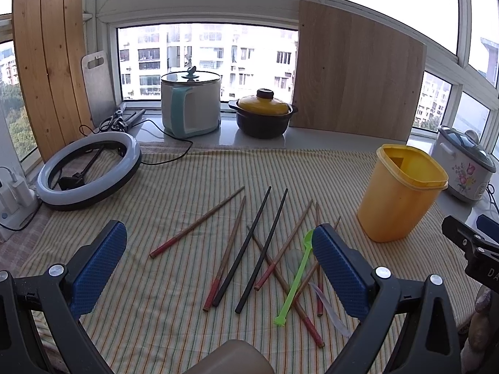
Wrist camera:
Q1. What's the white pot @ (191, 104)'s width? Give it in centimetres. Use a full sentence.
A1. The white pot @ (191, 104) is approximately 16.0 centimetres in width.

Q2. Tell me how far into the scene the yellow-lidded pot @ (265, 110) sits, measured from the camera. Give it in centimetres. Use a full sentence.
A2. In this image, the depth of the yellow-lidded pot @ (265, 110) is roughly 56.8 centimetres.

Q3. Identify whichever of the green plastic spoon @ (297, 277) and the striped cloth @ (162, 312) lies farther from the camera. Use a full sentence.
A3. Between the striped cloth @ (162, 312) and the green plastic spoon @ (297, 277), the one that lies farther from the camera is the green plastic spoon.

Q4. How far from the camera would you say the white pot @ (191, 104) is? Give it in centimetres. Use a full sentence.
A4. Measured from the camera, the white pot @ (191, 104) is 53.8 centimetres away.

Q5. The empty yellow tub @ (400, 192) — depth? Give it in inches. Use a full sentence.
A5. In this image, the depth of the empty yellow tub @ (400, 192) is roughly 9.4 inches.

